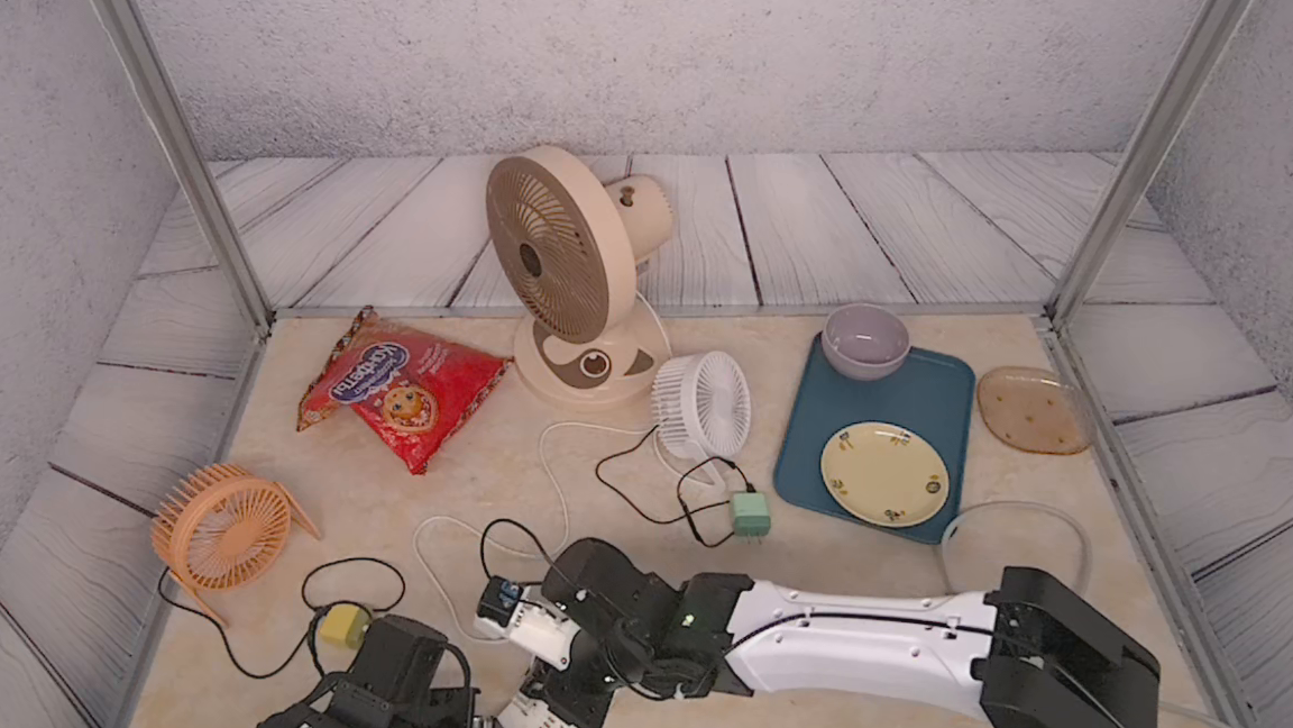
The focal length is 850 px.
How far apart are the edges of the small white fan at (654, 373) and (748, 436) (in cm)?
14.1
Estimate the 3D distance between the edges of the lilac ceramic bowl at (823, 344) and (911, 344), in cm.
11.4
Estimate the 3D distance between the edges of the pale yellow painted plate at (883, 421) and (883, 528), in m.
0.14
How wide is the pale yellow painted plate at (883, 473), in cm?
15.6
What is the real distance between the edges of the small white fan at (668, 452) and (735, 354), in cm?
14.8
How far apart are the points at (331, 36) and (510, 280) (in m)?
0.34
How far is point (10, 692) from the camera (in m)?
0.76
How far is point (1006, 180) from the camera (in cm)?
111.2
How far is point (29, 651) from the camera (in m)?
0.78
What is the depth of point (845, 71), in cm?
99.6
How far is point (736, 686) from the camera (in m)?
0.59
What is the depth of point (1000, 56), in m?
0.98
